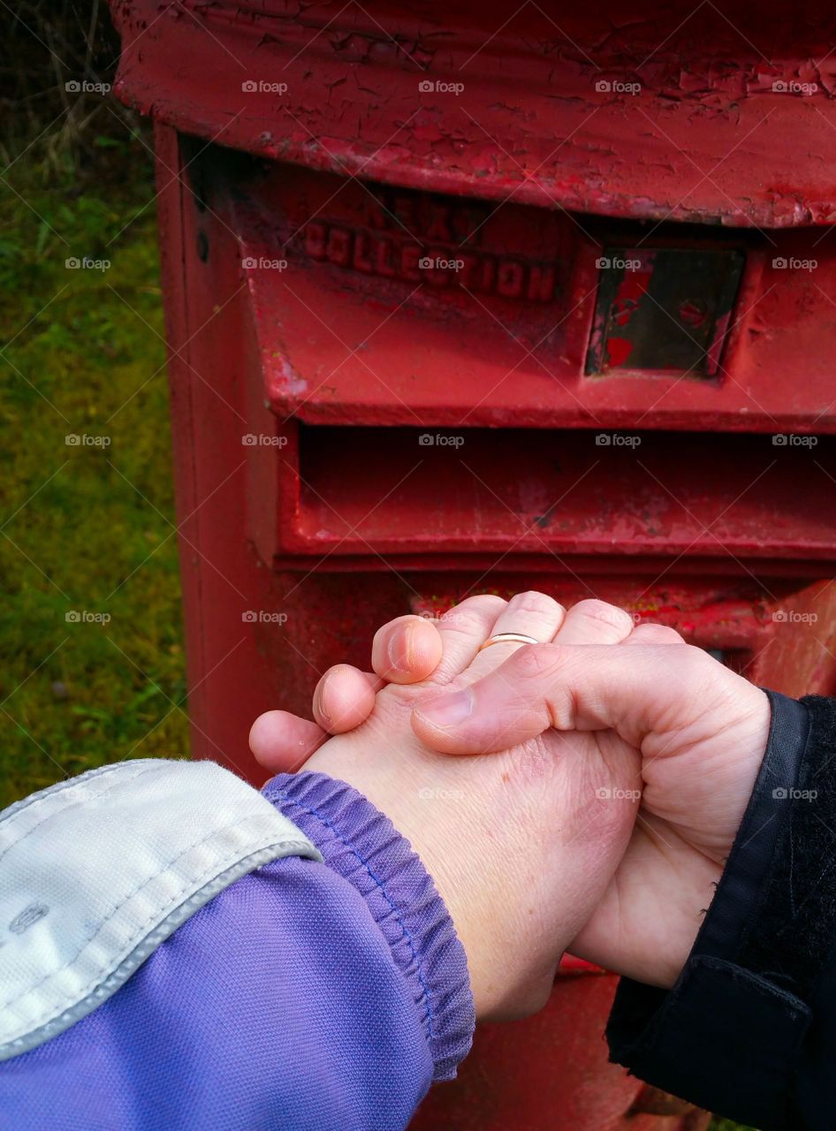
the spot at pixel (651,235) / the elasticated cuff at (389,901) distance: 0.194 m
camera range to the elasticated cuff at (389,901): 0.378 m
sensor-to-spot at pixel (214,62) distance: 0.440 m
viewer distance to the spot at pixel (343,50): 0.422 m
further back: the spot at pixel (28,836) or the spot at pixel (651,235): The spot at pixel (651,235)
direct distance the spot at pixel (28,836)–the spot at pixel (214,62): 0.229 m
